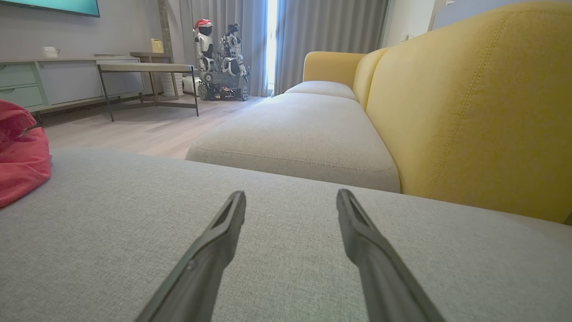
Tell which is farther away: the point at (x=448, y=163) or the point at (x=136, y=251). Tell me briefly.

The point at (x=448, y=163) is the more distant one.

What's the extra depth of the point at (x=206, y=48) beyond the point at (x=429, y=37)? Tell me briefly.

Roughly 2796 mm.

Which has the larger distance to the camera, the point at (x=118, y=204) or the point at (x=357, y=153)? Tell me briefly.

Farther: the point at (x=357, y=153)

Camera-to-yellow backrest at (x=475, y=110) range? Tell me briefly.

About 388 mm.

